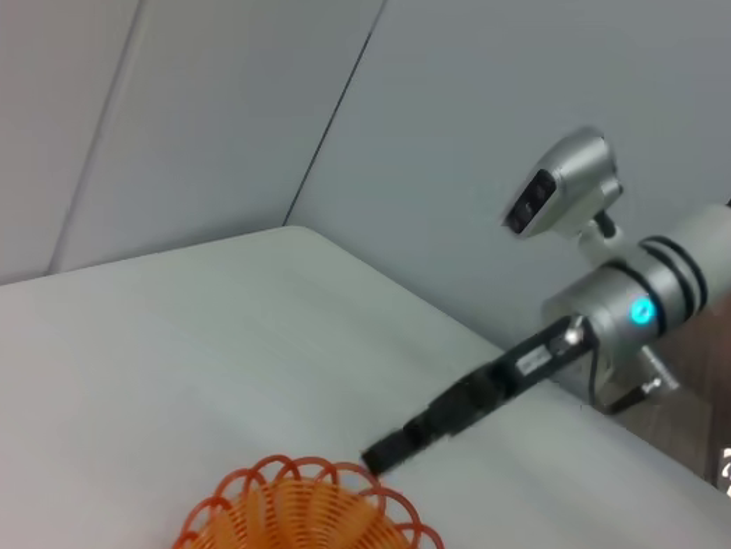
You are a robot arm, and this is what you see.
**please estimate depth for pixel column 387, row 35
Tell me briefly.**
I'd estimate 0.854 meters.

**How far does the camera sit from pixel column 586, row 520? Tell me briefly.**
Roughly 0.638 meters from the viewpoint.

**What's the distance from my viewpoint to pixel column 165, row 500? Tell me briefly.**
Maybe 0.455 meters.

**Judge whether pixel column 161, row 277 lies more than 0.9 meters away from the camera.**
no

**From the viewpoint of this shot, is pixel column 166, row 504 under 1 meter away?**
yes

